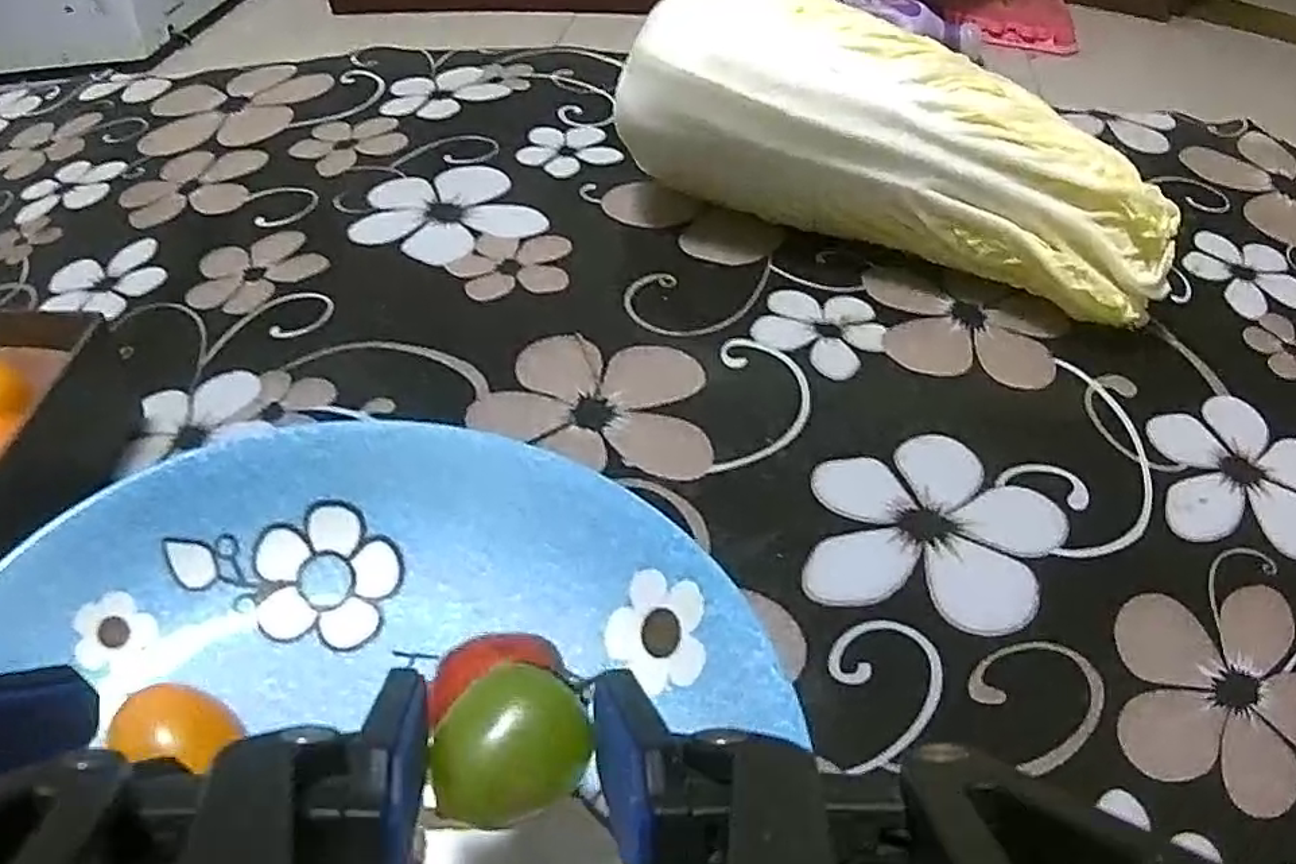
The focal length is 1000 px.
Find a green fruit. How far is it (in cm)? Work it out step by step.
Location: (508, 744)
Edge pixels: (474, 682), (537, 813)
Size in pixels = √((537 - 474)² + (813 - 682)²) = 145 px
Physical size ≈ 2.1 cm
Depth = focal length · physical size / size in pixels = 1000 · 2.1 / 145 = 14.5 cm
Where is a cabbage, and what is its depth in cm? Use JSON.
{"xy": [893, 147], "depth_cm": 29.4}
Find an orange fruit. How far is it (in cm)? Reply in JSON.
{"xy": [173, 727], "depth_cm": 19.4}
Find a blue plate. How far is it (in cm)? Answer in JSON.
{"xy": [489, 483], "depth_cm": 23.9}
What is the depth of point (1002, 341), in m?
0.30
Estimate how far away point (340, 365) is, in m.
0.32
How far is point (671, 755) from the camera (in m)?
0.10
